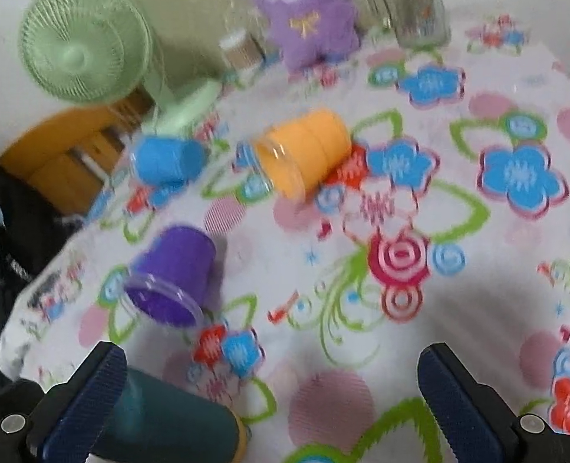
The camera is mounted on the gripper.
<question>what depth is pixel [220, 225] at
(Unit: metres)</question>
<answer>0.372</answer>
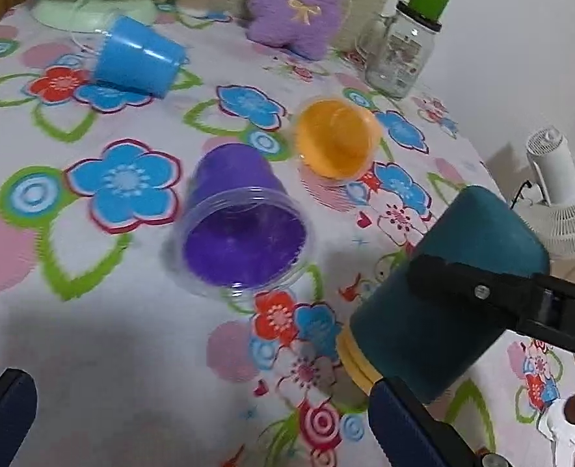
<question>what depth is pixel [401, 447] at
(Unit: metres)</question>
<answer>0.092</answer>
